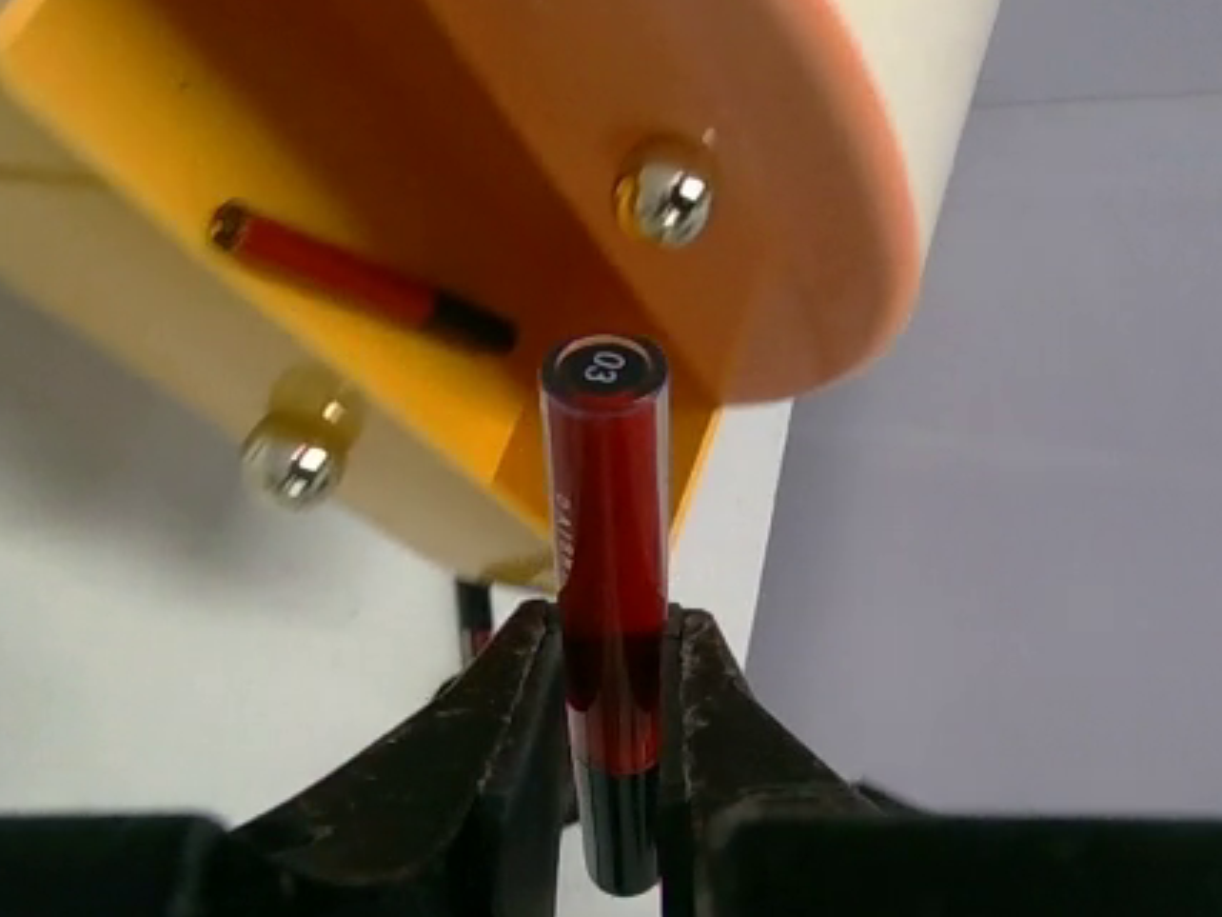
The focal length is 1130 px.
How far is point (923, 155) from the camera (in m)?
0.237
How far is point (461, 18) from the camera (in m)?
0.220
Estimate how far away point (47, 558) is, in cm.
34.7
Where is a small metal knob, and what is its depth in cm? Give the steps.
Location: (663, 192)
Edges: (652, 244), (676, 150)
Size in pixels = √((676 − 652)² + (244 − 150)²) = 97 px
True size ≈ 2.0 cm
Depth = focal length × true size ÷ size in pixels = 1130 × 2.0 ÷ 97 = 23.3 cm
